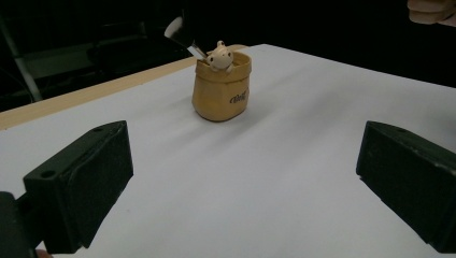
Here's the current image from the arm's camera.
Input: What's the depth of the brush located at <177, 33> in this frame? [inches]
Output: 10.6
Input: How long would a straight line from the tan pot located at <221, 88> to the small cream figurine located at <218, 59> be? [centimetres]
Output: 4.0
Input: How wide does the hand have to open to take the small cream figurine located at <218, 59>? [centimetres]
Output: 2.9
